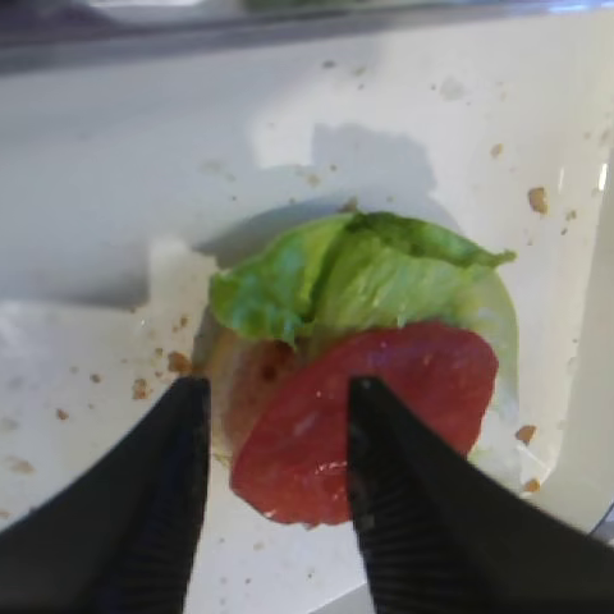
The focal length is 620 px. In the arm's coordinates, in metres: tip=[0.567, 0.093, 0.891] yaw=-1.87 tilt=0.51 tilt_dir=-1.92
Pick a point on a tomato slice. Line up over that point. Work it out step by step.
Tomato slice: at (440, 367)
Where the gripper would land: (182, 319)
Gap right in the picture ~ 0.056 m
Gap up in the picture ~ -0.013 m
Picture right, in the arm's axes = (cos(yaw), sin(yaw)) = (cos(-1.87), sin(-1.87)) = (-0.295, -0.956)
Picture up, in the arm's axes = (-sin(yaw), cos(yaw)) = (0.956, -0.295)
Move = gap right * picture right + gap up * picture up = 0.056 * (-0.295, -0.956) + (-0.013) * (0.956, -0.295) = (-0.029, -0.050) m
New position = tip + move = (0.567, 0.093) + (-0.029, -0.050) = (0.538, 0.043) m
Length of the move = sqrt((-0.029)**2 + (-0.050)**2) = 0.058 m
Lined up before moving (within 0.02 m)? 0.058 >= 0.02, so no
